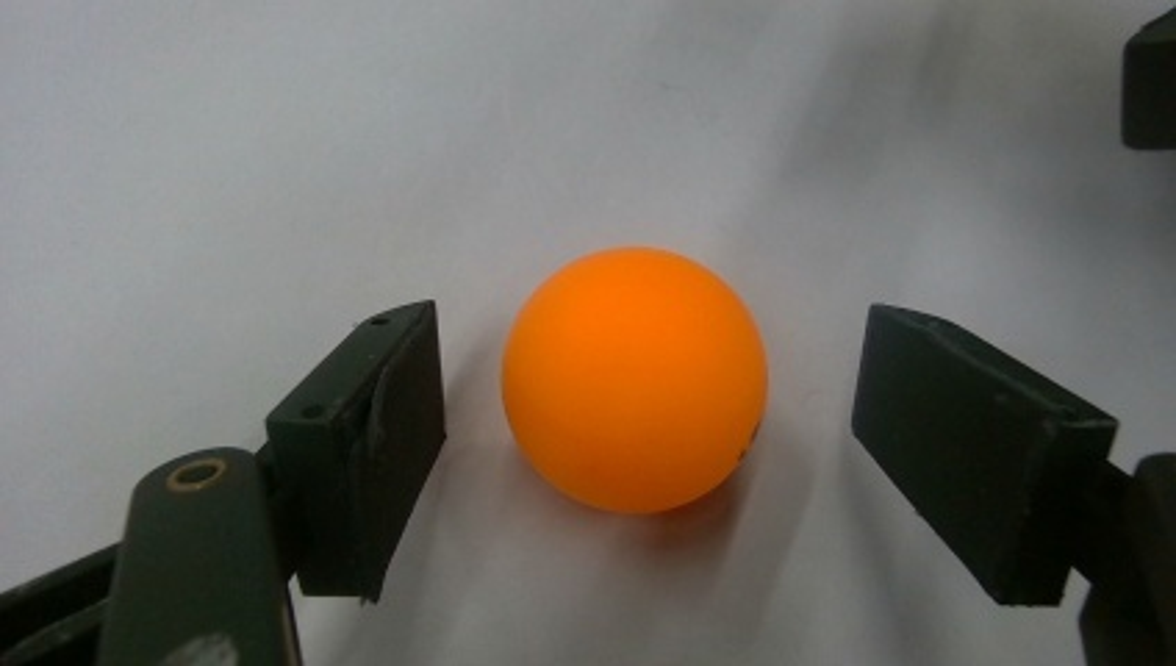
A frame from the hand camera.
Query: How much jaw opening does the smooth orange ball at column 633, row 359 require? No need to be exact.
Result: about 4 cm
Query: Where along the depth axis is the smooth orange ball at column 633, row 359, counting from the camera? No need to be exact.
Result: about 8 cm
